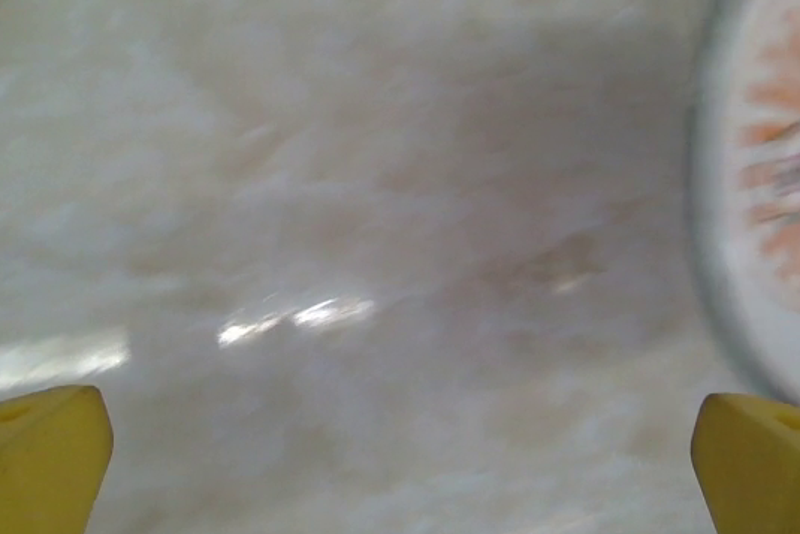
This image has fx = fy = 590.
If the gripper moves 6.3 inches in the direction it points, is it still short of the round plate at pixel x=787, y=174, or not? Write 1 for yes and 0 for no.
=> 0
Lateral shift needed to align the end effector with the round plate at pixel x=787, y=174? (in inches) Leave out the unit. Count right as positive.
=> +4.7
